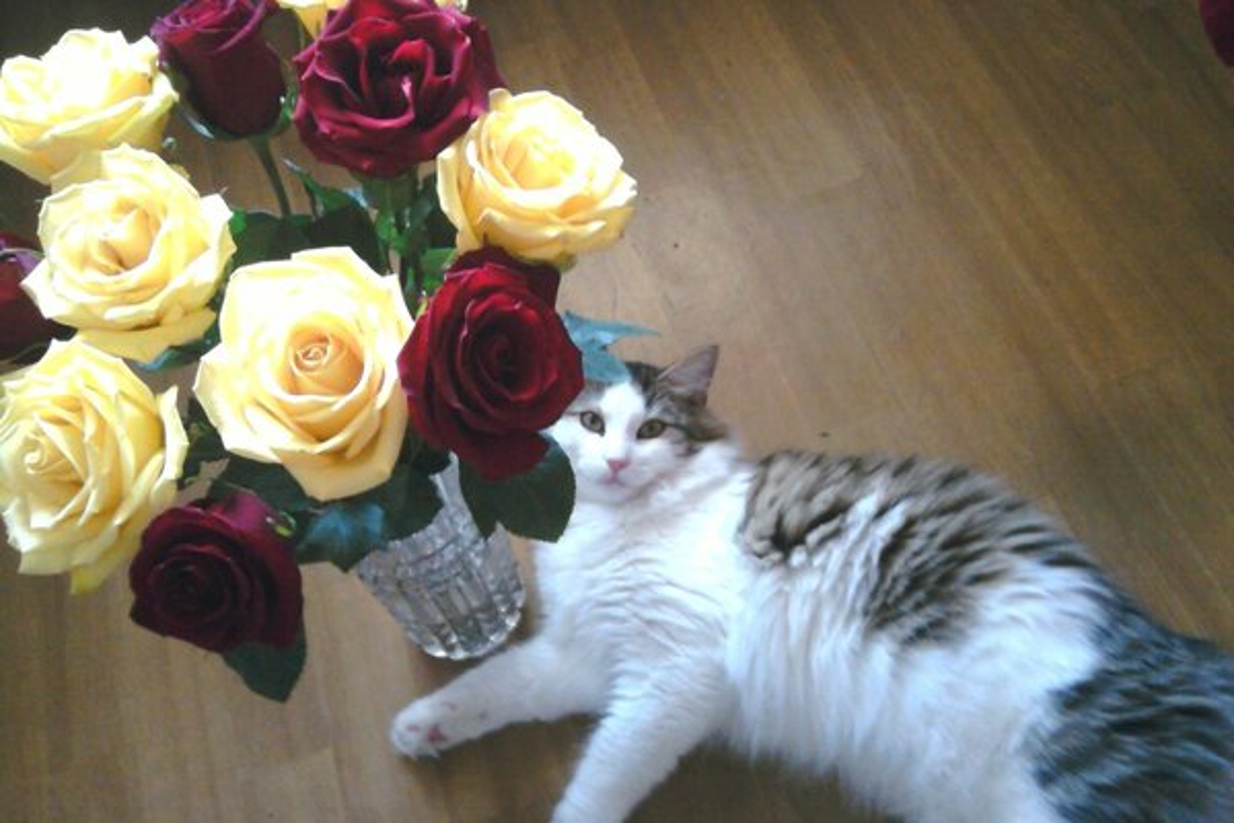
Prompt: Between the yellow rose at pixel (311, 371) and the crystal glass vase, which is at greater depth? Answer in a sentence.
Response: The farther one is the crystal glass vase.

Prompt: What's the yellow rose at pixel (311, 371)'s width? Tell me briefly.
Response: 0.091 meters

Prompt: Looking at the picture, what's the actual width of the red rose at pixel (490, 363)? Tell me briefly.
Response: Roughly 0.067 meters.

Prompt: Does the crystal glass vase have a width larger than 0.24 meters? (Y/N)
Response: N

